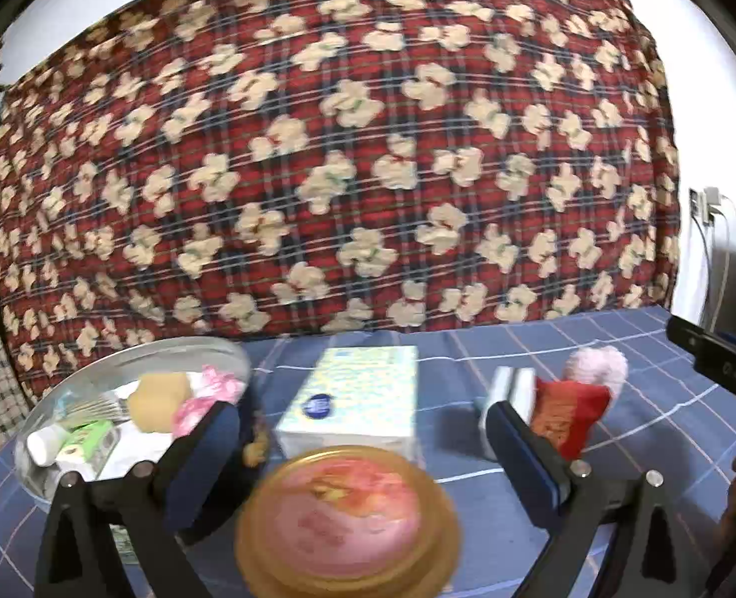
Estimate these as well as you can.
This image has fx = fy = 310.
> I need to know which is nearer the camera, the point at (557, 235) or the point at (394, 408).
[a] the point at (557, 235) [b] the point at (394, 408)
[b]
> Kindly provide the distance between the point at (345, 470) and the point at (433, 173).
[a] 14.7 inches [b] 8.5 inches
[a]
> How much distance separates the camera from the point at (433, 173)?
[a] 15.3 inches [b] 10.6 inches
[a]
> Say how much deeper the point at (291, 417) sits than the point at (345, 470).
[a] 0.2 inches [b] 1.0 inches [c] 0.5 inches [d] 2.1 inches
[d]
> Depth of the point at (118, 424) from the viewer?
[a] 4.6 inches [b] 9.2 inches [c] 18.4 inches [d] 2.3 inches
[b]
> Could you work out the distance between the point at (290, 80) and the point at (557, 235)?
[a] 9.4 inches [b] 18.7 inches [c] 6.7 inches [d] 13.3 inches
[b]
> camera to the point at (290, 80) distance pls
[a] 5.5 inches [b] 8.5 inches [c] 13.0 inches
[c]
